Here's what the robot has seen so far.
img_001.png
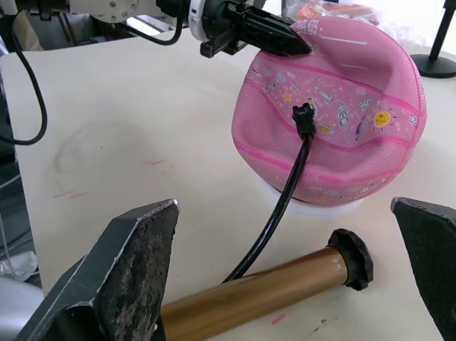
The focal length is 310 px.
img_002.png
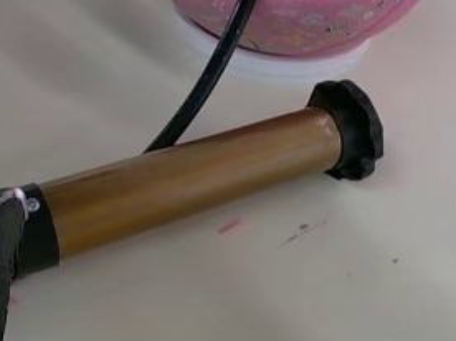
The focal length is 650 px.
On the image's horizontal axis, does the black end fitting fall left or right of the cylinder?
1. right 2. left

1. right

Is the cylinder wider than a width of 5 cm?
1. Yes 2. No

2. No

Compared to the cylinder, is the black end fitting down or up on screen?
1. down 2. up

2. up

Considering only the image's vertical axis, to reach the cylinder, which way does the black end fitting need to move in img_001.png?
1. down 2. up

1. down

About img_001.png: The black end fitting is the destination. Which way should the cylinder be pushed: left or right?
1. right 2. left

1. right

